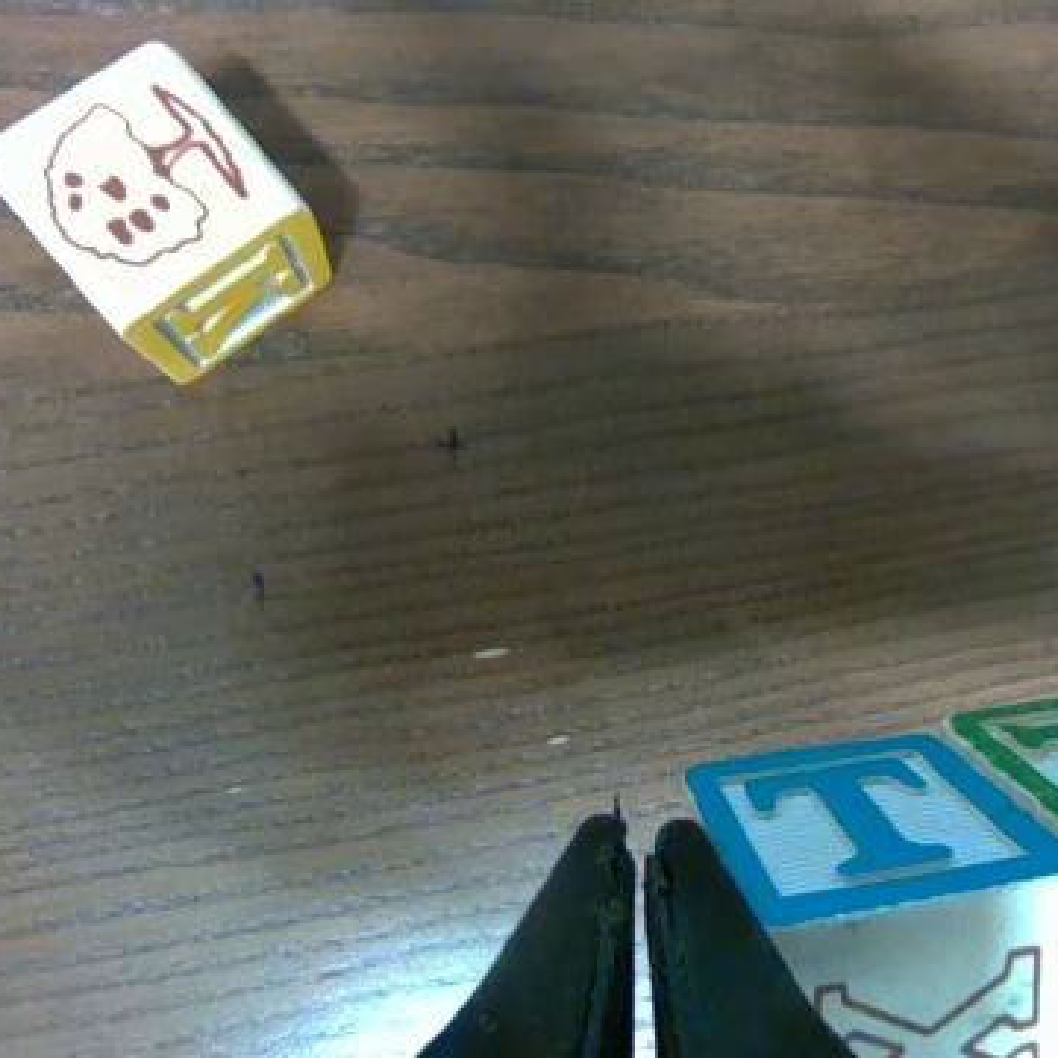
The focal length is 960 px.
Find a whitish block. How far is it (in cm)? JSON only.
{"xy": [133, 177], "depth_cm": 12.5}
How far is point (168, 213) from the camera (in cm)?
12.6
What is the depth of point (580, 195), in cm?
16.7
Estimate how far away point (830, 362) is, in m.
0.171
